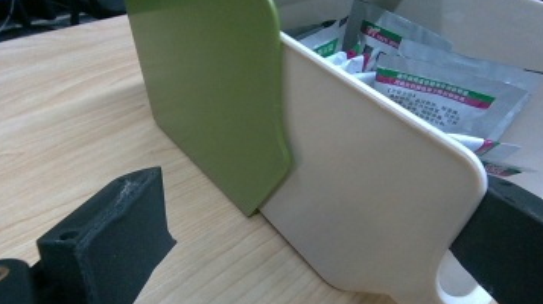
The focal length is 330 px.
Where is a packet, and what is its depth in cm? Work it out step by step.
Location: (467, 104)
Endpoints: (376, 78), (511, 118)
Span in pixels = sqrt((511 - 376)^2 + (118 - 78)^2) = 141 px
Actual span ≈ 6.5 cm
Distance from the camera = focal length * actual span / span in pixels = 330 * 6.5 / 141 = 15.2 cm
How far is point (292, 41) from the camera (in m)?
0.107
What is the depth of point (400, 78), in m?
0.165
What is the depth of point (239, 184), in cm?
18.3
